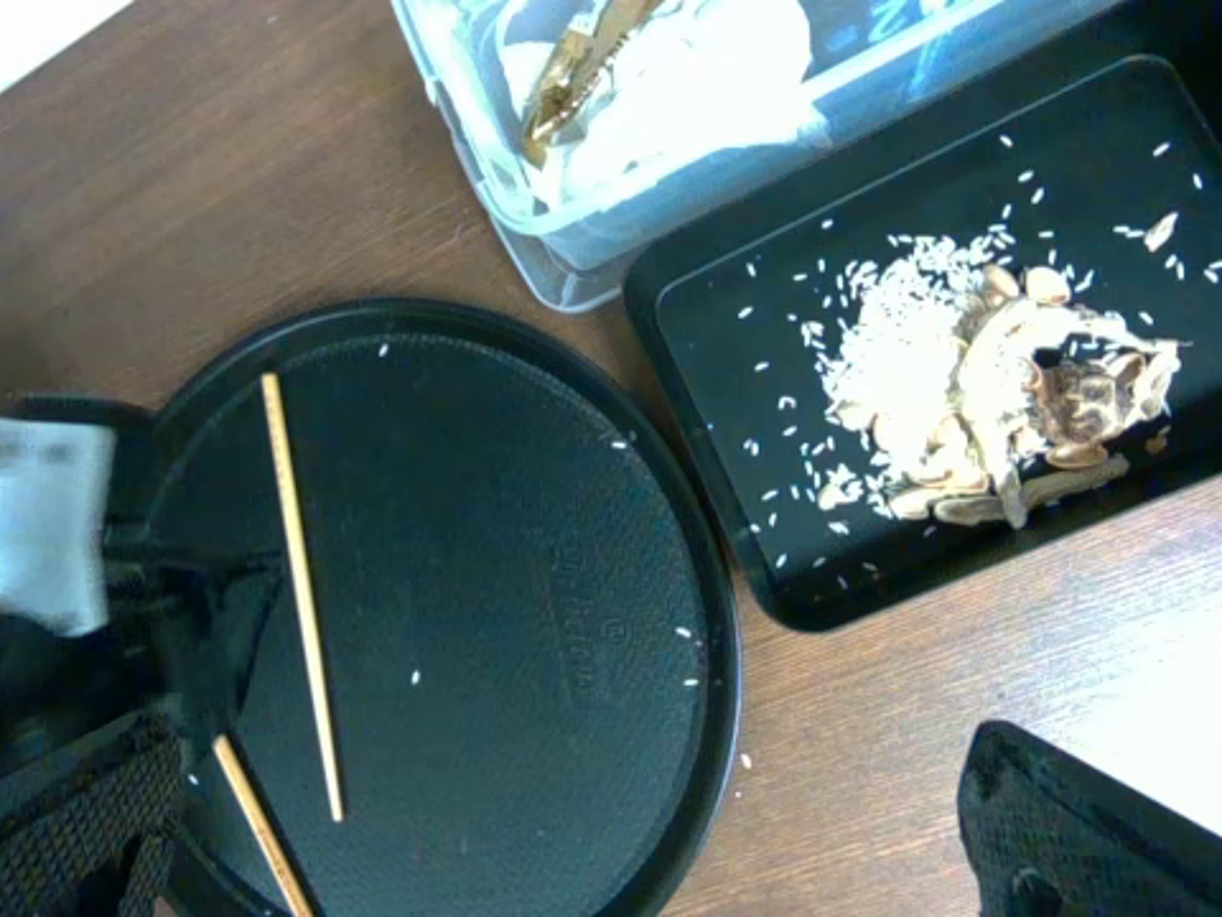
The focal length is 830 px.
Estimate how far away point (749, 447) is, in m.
0.395
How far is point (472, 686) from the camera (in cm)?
42.0
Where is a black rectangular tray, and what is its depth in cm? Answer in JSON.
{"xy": [1164, 75], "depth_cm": 36.3}
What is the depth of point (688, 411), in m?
0.401
